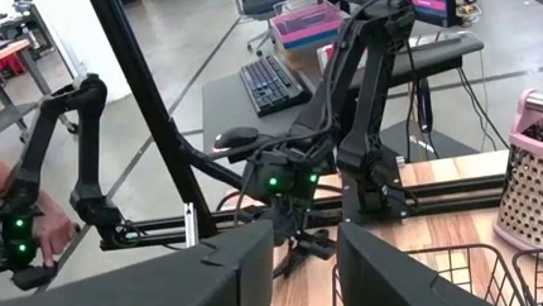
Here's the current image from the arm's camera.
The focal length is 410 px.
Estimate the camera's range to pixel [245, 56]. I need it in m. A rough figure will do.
Approximately 4.61 m.
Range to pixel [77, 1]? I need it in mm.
Around 4134 mm.
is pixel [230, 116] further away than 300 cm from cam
nope
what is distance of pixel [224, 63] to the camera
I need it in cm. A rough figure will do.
Around 459 cm.
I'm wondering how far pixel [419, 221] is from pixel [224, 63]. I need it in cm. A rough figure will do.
I get 405 cm.
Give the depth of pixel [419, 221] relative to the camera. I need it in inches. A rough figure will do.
Close to 31 in.
